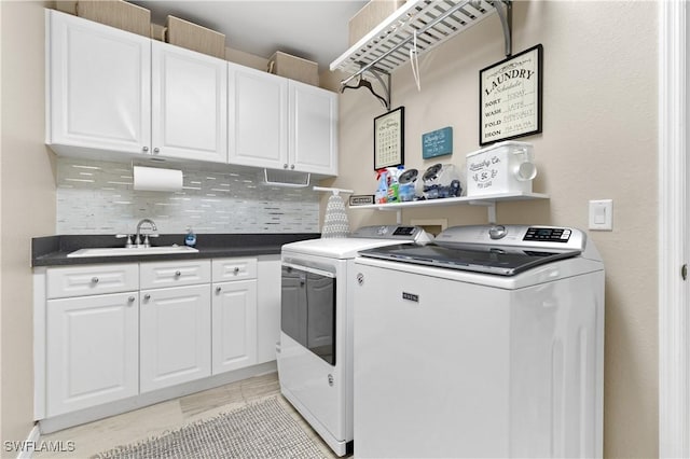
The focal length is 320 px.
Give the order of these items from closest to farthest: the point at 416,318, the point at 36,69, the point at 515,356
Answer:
the point at 515,356 < the point at 416,318 < the point at 36,69

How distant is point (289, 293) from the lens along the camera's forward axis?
1902mm

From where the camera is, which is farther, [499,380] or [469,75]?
[469,75]

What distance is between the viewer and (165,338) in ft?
6.36

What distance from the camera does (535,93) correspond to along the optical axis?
1.41m

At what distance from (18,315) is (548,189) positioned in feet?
7.84

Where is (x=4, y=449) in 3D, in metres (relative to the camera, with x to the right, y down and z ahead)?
(-1.35, 0.88, 1.27)

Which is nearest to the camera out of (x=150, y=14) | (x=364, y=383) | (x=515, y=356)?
(x=515, y=356)

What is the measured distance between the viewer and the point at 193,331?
203 cm

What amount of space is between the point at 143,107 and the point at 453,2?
1.90 meters

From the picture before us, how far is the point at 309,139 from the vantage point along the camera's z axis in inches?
106

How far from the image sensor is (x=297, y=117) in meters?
2.64

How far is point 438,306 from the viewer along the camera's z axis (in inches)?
39.3

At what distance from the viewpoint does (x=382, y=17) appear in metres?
1.81

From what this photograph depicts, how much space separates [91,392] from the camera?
1.73 meters

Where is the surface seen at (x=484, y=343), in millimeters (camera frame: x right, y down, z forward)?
(381, 310, 871)

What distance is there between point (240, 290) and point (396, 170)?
51.9 inches

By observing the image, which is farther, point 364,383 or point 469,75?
point 469,75

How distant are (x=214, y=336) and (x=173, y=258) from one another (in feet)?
1.91

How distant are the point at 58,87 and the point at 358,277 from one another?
2020 millimetres

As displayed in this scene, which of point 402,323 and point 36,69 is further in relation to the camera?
point 36,69

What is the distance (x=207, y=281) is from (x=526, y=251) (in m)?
1.83

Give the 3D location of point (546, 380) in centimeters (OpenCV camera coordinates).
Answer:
(57, 43, 91)
